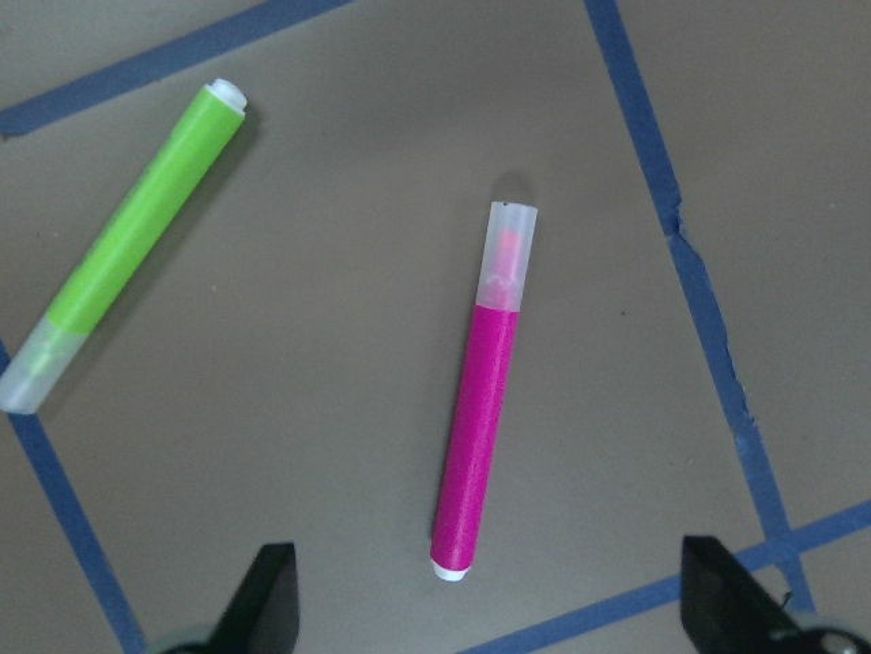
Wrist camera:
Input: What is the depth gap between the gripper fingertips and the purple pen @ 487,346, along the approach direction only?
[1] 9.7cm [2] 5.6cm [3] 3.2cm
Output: 2
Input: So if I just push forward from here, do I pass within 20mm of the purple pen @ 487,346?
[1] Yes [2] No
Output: 2
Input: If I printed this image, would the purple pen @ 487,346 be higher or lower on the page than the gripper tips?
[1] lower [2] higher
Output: 2
